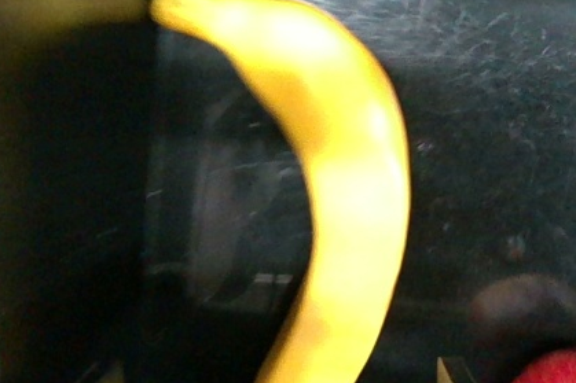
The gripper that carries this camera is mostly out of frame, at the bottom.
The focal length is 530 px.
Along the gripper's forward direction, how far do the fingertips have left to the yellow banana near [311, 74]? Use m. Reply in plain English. Something like 0.014 metres.
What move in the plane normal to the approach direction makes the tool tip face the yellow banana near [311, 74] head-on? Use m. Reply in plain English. That's 0.008 metres to the right and 0.092 metres up.
